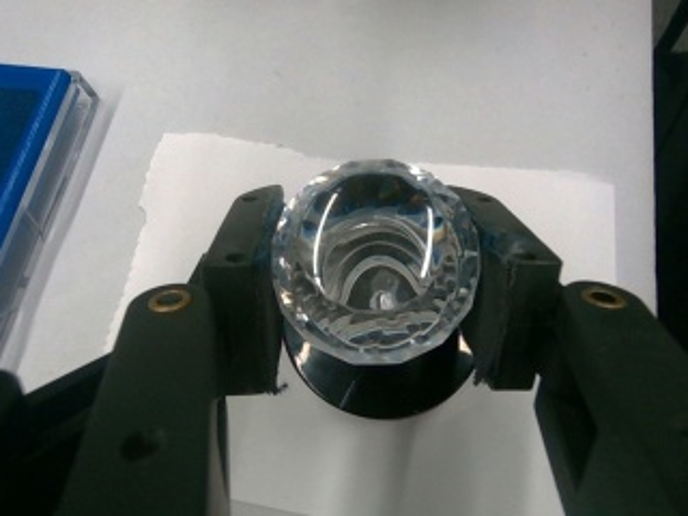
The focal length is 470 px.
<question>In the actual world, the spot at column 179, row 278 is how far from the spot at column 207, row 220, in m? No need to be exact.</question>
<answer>0.02 metres</answer>
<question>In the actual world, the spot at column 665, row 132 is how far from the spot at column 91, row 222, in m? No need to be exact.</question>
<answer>0.25 metres</answer>
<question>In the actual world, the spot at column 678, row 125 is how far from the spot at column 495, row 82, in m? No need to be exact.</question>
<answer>0.13 metres</answer>
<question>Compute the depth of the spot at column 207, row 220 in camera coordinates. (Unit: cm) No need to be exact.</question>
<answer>15 centimetres</answer>
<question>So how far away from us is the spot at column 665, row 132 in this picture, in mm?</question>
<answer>223 millimetres</answer>
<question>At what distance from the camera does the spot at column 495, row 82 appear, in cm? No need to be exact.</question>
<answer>16 centimetres</answer>
